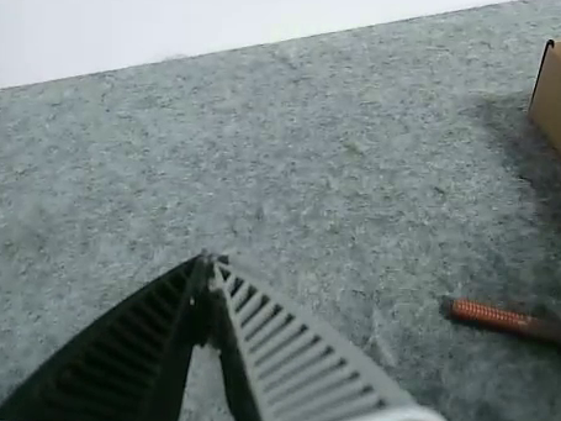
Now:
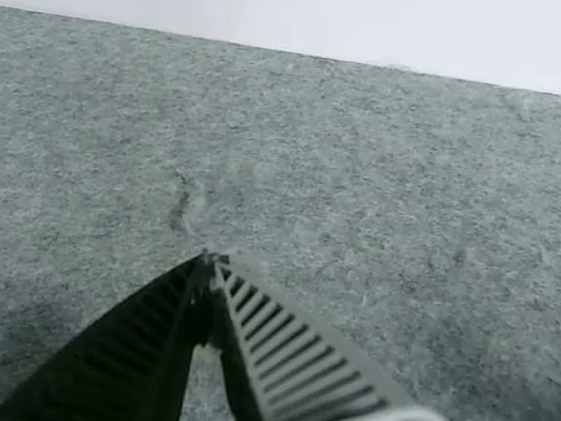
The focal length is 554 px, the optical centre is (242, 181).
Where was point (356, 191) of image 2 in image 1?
[155, 189]
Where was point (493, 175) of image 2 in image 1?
[278, 127]
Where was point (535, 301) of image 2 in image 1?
[331, 227]
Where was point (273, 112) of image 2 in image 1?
[60, 143]
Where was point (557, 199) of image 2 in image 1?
[335, 127]
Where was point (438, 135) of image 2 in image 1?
[222, 108]
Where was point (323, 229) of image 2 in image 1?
[129, 237]
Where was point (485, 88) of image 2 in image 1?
[257, 50]
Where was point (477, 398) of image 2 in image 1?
hidden
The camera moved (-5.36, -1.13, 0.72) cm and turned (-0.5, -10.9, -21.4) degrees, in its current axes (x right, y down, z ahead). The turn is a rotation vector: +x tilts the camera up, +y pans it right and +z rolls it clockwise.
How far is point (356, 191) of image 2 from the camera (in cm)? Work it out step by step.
Same point in image 1: (155, 189)
Lens distortion: small
With the camera's turn undone = (155, 189) rotated by (0.5, 10.9, 21.4) degrees = (263, 172)
Parallax in x = 263 - 356 = -93 px
Pixels from centre = 263 - 242 = 21 px
Depth = (focal length · move right - pixels from centre · move ahead) / parallax = (554 · (-5.36) - 21 · 0.72) / (-93) = (-2969.44 - 15.12) / (-93) = -2984.56 / (-93) = 32.1 cm
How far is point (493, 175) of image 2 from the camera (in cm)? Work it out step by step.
Same point in image 1: (278, 127)
Lens distortion: small
With the camera's turn undone = (278, 127) rotated by (0.5, 10.9, 21.4) degrees = (403, 158)
Parallax in x = 403 - 493 = -90 px
Pixels from centre = 403 - 242 = 161 px
Depth = (focal length · move right - pixels from centre · move ahead) / parallax = (554 · (-5.36) - 161 · 0.72) / (-90) = (-2969.44 - 115.92) / (-90) = -3085.36 / (-90) = 34.3 cm
